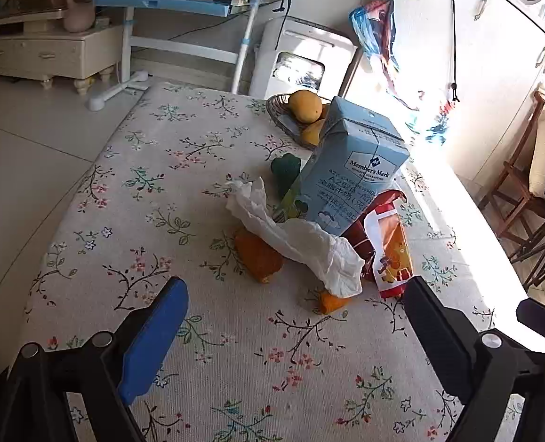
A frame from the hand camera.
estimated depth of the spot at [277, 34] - 93.2 cm
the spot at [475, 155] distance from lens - 112.1 cm
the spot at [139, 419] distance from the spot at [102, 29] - 145.2 cm
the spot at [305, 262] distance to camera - 16.6 cm
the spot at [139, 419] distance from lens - 12.1 cm
